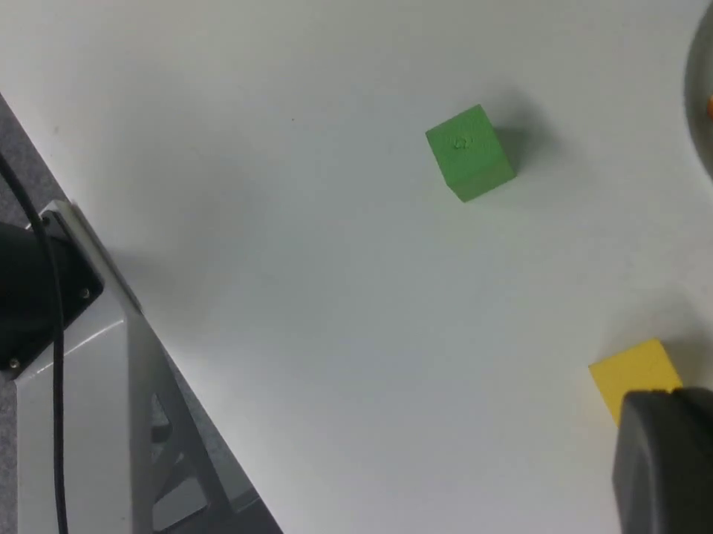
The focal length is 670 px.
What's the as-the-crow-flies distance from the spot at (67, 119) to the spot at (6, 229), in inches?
4.9 in.

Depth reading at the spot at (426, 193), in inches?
15.9 in.

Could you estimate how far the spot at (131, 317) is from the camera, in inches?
18.9 in.

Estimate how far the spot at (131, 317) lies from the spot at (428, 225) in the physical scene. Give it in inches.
8.7 in.

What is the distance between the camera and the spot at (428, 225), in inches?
15.7 in.

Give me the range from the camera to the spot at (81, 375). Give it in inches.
19.2 in.

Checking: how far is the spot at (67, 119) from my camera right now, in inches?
21.1 in.

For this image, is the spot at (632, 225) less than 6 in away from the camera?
No.

